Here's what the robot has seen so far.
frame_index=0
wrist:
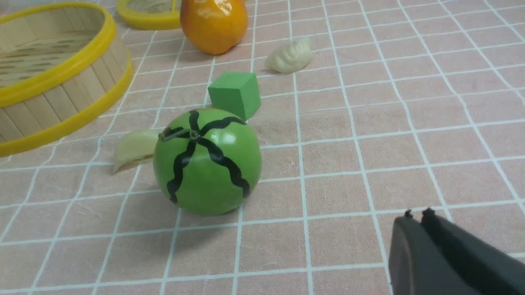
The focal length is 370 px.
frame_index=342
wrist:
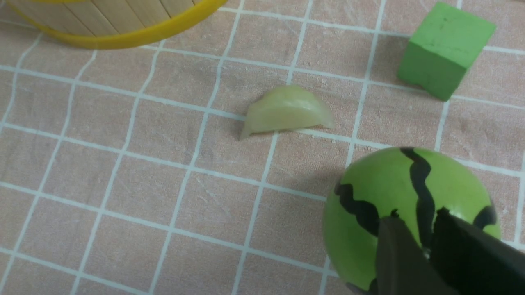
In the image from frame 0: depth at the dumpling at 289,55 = 15.8in
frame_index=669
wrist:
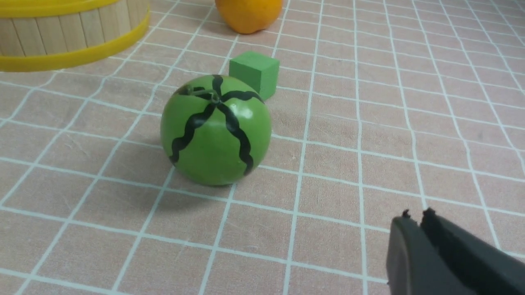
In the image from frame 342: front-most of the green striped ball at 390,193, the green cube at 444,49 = The green striped ball
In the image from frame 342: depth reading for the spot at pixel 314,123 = 9.0in
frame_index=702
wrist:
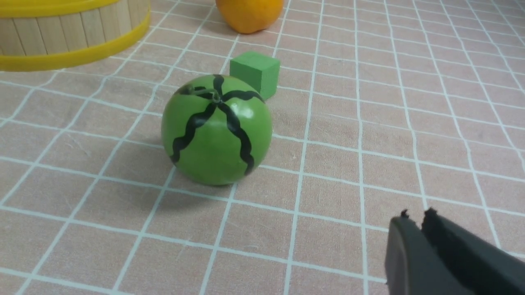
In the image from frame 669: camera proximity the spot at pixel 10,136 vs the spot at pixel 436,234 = The spot at pixel 436,234
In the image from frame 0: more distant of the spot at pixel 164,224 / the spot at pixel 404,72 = The spot at pixel 404,72
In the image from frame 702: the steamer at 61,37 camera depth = 13.8in
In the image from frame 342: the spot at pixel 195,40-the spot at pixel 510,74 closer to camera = The spot at pixel 510,74
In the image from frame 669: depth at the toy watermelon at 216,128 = 8.9in
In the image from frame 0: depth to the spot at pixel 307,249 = 9.9in
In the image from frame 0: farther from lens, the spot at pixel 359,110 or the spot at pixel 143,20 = The spot at pixel 143,20
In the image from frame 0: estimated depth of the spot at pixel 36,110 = 14.1in
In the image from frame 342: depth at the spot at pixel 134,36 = 10.2in
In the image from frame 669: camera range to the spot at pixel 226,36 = 17.7in
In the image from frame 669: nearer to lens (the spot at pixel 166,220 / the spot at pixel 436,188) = The spot at pixel 166,220
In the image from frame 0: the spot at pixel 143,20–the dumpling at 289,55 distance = 10.2in
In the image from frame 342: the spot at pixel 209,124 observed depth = 9.7in
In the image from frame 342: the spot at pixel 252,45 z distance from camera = 10.2in
